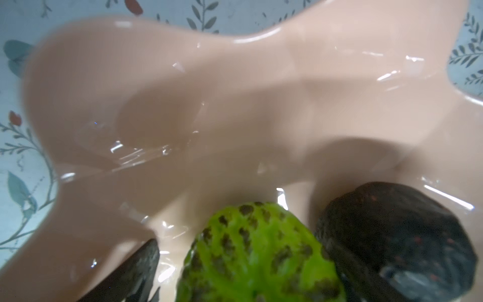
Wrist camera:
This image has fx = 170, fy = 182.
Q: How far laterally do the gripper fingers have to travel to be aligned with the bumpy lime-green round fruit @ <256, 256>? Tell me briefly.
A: Maybe 0.006 m to the right.
